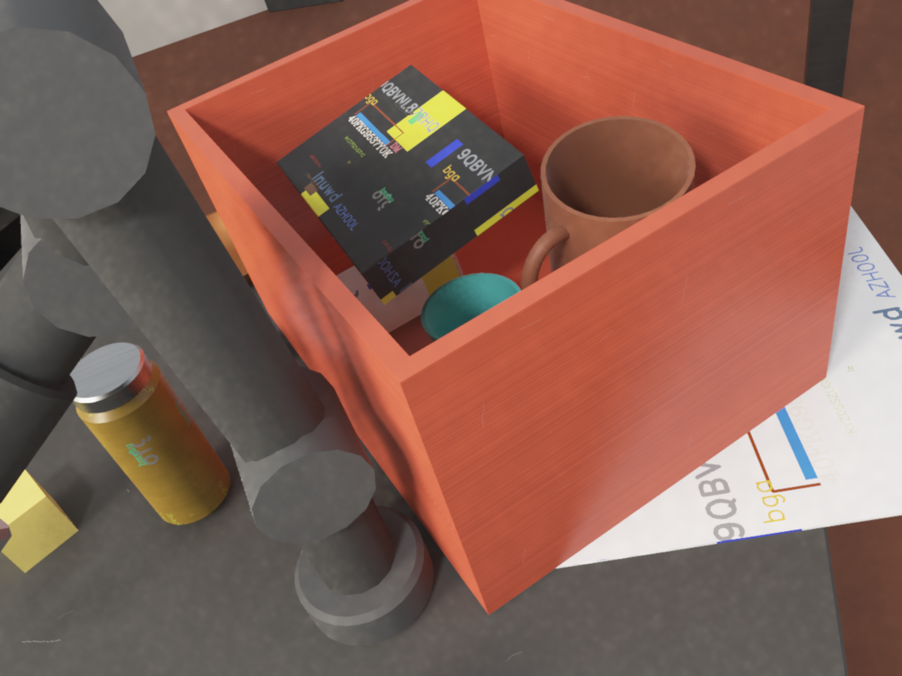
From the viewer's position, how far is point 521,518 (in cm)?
47.7

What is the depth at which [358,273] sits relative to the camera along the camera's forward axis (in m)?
0.69

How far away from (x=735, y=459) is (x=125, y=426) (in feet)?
1.36

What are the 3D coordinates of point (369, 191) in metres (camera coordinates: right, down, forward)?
(-0.060, -0.108, 0.595)

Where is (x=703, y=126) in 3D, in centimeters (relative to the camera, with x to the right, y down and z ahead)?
(17.1, -14.4, 54.8)

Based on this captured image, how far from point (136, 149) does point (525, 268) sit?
0.853ft

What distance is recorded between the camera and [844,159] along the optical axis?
1.507ft

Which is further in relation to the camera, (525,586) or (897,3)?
(897,3)

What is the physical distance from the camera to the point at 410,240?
551mm

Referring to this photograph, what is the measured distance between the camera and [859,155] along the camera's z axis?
1.91 meters

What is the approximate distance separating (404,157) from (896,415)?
1.284 ft

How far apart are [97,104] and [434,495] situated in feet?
0.89

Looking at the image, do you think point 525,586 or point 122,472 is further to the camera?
point 122,472

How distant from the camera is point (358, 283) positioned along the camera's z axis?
2.242 ft

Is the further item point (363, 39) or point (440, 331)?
point (363, 39)

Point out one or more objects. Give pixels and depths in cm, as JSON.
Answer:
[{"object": "box", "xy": [407, 180], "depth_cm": 58.6}]

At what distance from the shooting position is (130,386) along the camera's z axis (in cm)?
53.3

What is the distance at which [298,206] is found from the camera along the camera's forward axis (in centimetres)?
73.8
